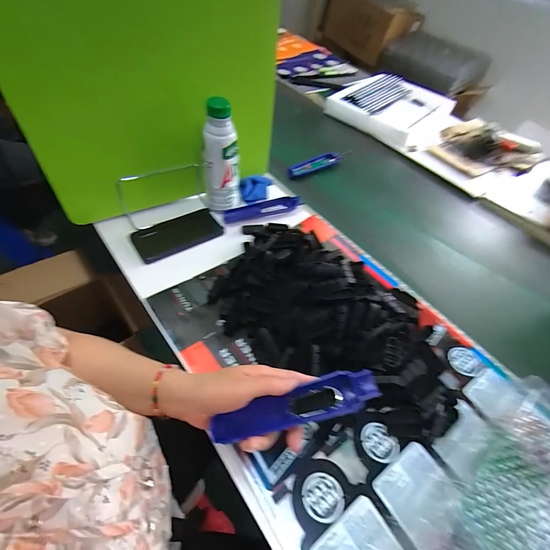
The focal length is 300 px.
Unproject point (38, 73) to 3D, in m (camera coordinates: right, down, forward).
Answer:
(-0.266, -0.227, 0.333)

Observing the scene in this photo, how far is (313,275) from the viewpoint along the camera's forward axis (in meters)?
0.444

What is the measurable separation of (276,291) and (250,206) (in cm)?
24.1

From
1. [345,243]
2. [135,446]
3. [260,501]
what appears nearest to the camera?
[135,446]

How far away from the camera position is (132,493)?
0.244m

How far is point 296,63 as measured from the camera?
4.301 feet

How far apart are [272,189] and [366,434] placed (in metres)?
0.521

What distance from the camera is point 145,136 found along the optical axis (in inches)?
18.79

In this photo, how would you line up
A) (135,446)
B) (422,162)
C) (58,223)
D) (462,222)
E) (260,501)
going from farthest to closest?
(58,223) → (422,162) → (462,222) → (260,501) → (135,446)

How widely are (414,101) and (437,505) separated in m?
1.234

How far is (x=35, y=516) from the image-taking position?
0.578 ft

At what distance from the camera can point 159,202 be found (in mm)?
610

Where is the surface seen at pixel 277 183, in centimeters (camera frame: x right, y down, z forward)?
(0.7, -21.3, 69.3)

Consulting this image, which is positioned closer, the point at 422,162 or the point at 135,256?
the point at 135,256

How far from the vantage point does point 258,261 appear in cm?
47.2

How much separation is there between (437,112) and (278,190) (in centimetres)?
75.2

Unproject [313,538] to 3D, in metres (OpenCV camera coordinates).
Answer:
(0.039, 0.268, 0.300)

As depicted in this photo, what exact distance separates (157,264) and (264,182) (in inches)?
11.93

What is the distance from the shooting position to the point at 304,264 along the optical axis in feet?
1.539

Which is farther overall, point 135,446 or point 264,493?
point 264,493

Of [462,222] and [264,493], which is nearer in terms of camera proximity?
[264,493]

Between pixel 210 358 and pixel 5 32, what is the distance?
41.5 cm

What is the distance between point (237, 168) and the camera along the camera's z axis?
54.8 centimetres
